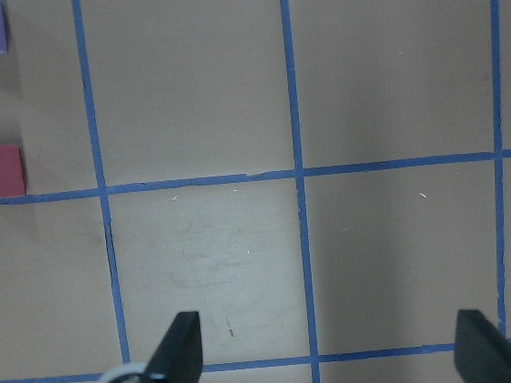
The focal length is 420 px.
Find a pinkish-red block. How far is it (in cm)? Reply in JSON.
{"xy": [11, 165], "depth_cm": 49.3}
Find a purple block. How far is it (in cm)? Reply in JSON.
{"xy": [3, 27], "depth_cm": 48.3}
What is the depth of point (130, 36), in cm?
49.1
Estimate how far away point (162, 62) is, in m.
0.495
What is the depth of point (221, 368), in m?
0.545
